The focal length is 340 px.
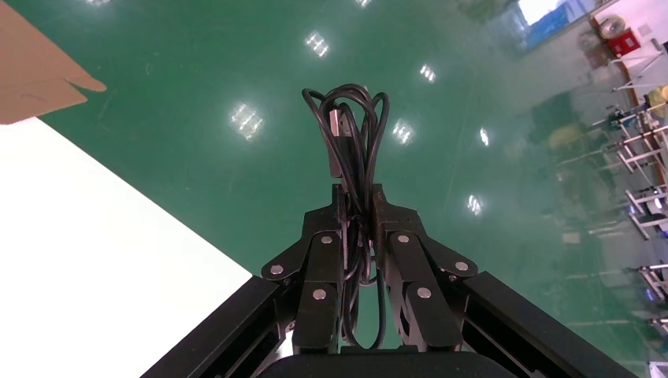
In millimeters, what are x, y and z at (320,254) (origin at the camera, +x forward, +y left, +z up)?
(107, 5, -19)

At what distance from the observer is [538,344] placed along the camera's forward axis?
76mm

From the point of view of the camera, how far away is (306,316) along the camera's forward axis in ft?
0.274

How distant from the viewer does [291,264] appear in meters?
0.106

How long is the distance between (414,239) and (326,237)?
2.9 cm

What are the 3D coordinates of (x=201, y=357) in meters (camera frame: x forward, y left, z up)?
(0.074, 0.029, -0.036)

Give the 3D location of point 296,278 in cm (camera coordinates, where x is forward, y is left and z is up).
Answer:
(10.4, 1.2, -2.6)

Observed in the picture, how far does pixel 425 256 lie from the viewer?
0.105 m

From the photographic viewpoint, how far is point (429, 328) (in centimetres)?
7.9

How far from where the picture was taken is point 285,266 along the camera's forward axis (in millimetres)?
105

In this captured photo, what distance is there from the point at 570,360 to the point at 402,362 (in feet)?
0.119

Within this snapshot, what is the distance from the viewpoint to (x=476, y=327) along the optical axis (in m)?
0.093

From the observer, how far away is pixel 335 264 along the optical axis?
4.05 inches

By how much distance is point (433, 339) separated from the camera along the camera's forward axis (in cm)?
7.6
